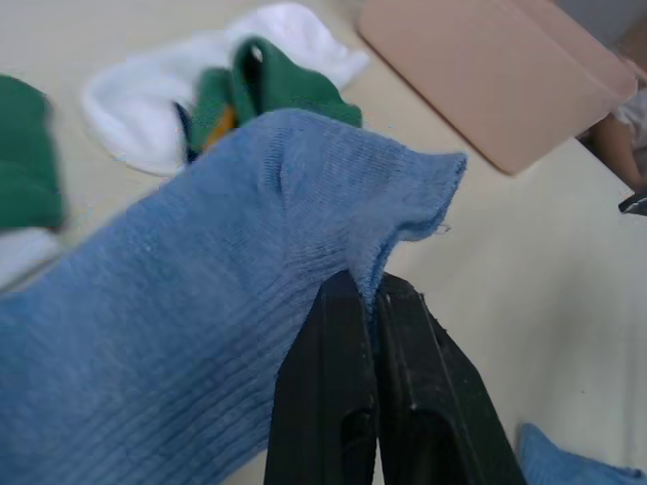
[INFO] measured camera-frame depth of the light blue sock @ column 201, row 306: 12.2 centimetres.
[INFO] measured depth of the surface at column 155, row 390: 10.8 centimetres.
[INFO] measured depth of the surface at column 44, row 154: 16.5 centimetres.
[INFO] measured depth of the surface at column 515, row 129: 33.3 centimetres.
